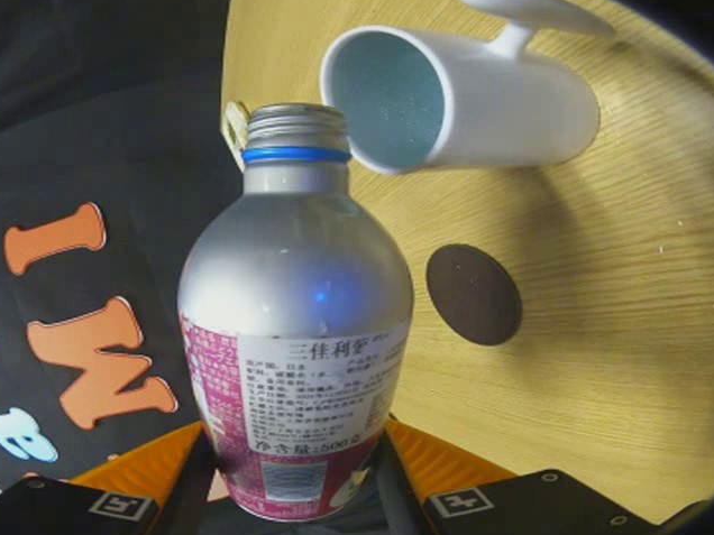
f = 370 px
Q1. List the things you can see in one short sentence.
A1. I can see a silver bottle with a pink and white label, a white cup, a dark round disc, a wooden surface and some cut-out letters on black material.

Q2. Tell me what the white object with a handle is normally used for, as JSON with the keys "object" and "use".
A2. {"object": "white cup", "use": "holding drinks"}

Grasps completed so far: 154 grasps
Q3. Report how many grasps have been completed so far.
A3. 154 grasps

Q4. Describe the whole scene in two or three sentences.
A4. A gripper with orange and black fingers is at a silver metal bottle with no cap and a label printed in Chinese. Behind it, a white cup with a pale blue-green inside and a dark round disc are on a light wooden surface. To the left, orange and pale blue letters show against a black background.

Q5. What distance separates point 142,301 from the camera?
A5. about 55.1 cm

